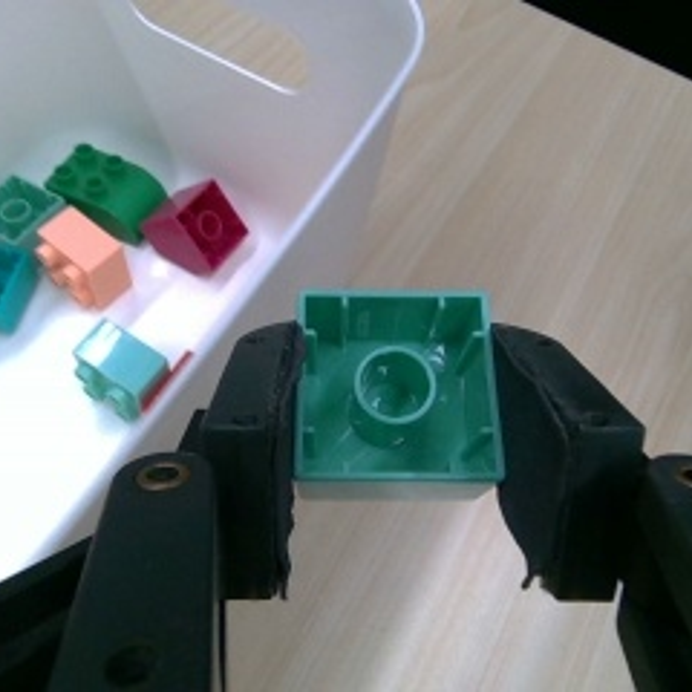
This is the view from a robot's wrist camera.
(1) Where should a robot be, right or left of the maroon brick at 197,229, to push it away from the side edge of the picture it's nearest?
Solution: left
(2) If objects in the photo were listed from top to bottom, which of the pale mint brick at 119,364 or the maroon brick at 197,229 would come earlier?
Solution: the maroon brick
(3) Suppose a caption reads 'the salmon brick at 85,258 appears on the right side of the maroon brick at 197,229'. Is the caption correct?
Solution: no
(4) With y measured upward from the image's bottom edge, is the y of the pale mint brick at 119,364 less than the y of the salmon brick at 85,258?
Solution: yes
